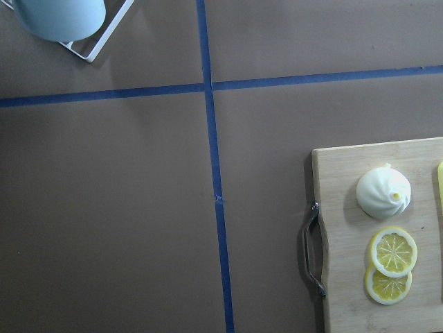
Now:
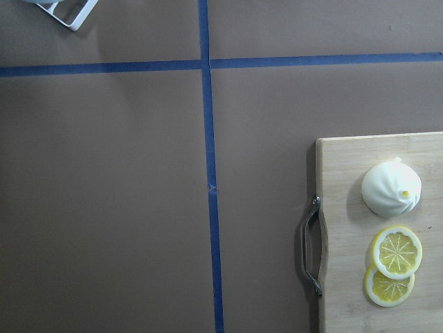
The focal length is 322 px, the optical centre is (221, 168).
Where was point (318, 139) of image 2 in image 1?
[313, 150]
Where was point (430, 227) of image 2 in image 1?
[423, 227]
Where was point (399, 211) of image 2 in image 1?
[391, 213]
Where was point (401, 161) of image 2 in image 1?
[391, 167]
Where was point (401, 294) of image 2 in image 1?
[400, 292]
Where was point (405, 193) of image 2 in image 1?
[396, 195]
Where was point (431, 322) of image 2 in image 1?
[431, 318]
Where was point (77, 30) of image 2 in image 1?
[93, 61]
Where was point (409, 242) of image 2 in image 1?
[404, 242]
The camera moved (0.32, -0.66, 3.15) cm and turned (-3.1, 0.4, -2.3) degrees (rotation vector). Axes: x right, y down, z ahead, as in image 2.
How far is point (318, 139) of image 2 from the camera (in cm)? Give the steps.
Same point in image 1: (313, 150)
Lens distortion: small
With the camera's turn undone = (313, 150) rotated by (3.1, -0.4, 2.3) degrees = (312, 136)
Disparity in x = 312 - 318 = -6 px, too small to triangulate
Depth ≈ 35.4 cm
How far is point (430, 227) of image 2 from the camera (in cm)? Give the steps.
Same point in image 1: (423, 227)
Lens distortion: small
With the camera's turn undone = (423, 227) rotated by (3.1, -0.4, 2.3) degrees = (416, 217)
Disparity in x = 416 - 430 = -14 px
Pixels from centre = 416 - 221 = 195 px
Depth = (focal length * move right - pixels from centre * move ahead) / disparity = (322 * 0.32 - 195 * 3.15) / (-14) = (103.04 - 614.25) / (-14) = -511.21 / (-14) = 36.5 cm
